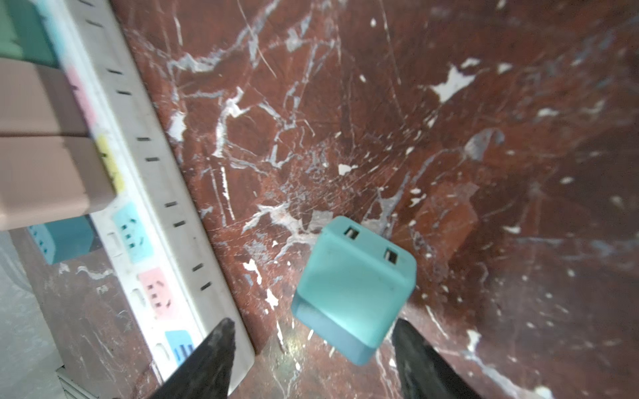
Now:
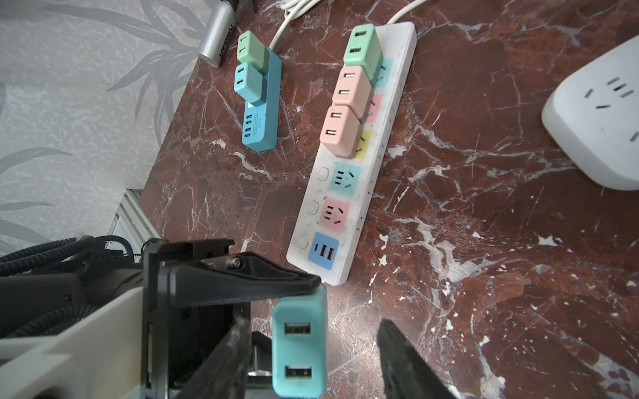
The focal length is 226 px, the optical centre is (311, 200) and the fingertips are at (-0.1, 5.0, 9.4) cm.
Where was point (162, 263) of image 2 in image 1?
out of view
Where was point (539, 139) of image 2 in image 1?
out of view
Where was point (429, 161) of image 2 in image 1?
[215, 104]
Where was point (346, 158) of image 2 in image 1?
[113, 200]
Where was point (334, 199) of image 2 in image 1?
[146, 273]
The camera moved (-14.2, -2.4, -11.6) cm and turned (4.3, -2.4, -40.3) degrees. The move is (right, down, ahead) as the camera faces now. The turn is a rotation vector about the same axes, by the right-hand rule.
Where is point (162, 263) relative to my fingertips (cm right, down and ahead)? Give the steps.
In image 1: out of view, so can't triangulate
Estimated depth ≈ 13.3 cm
Right of the camera ≈ -8.8 cm
Down from the camera ≈ 3.4 cm
From the fingertips = (right, down, depth) − fingertips = (-8.8, 3.4, 13.3) − (-0.1, 5.0, 9.4) = (-8.7, -1.6, 3.9) cm
Would closing now pinch that exact spot? no
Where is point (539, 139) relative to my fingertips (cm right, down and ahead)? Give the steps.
In image 1: out of view, so can't triangulate
Estimated depth ≈ 21.2 cm
Right of the camera ≈ 21.6 cm
Down from the camera ≈ -5.4 cm
From the fingertips = (right, down, depth) − fingertips = (21.6, -5.4, 21.2) − (-0.1, 5.0, 9.4) = (21.7, -10.4, 11.8) cm
Would closing now pinch that exact spot? no
